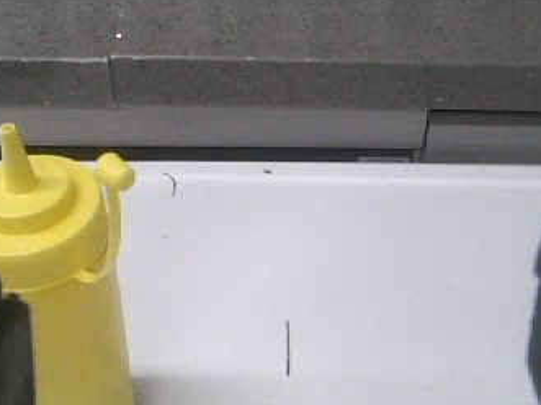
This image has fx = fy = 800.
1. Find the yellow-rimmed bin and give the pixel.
Can't see any yellow-rimmed bin
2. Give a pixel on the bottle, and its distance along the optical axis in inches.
59,333, 13 inches
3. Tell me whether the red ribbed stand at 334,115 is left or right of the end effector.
Red ribbed stand not visible
